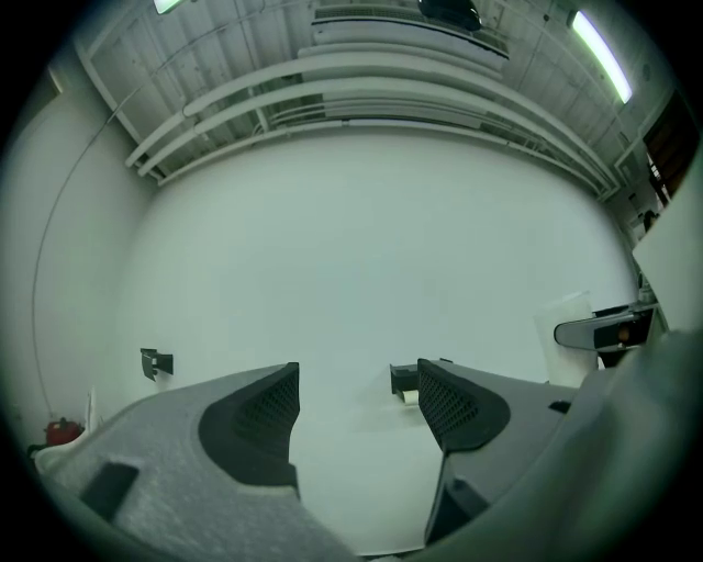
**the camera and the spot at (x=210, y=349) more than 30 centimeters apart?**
Yes

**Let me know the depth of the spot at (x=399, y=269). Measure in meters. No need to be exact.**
0.57

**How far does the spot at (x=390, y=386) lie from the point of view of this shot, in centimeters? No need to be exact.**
45

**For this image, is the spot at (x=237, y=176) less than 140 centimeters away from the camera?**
Yes

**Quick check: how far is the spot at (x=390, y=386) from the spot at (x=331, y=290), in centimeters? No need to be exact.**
37

